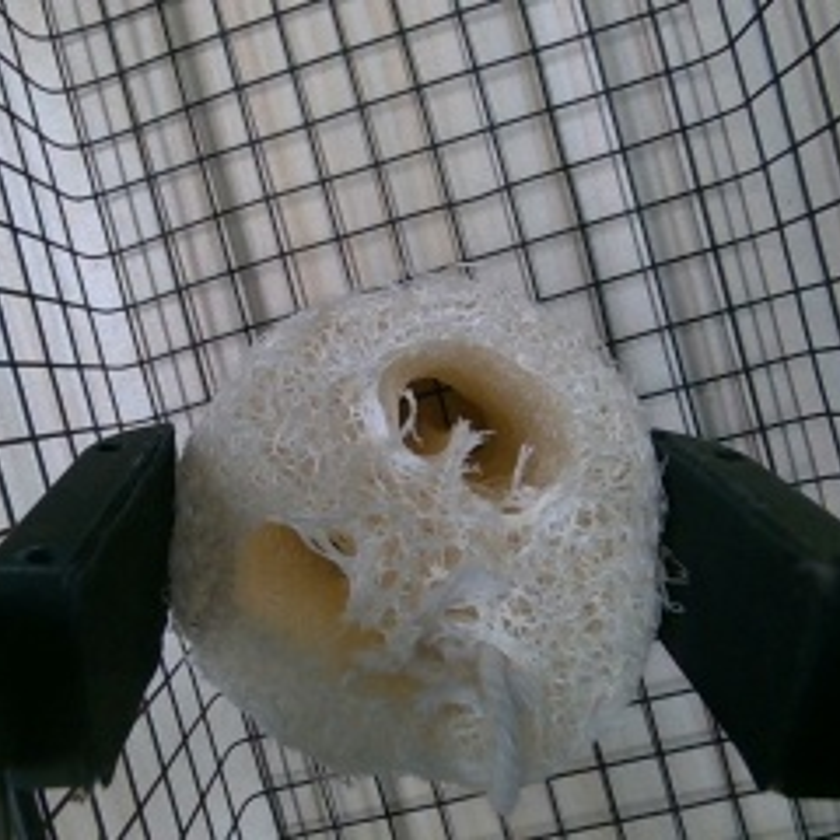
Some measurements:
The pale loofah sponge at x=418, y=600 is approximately 57 millimeters in width.
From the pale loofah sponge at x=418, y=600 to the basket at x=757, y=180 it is 135 millimeters.
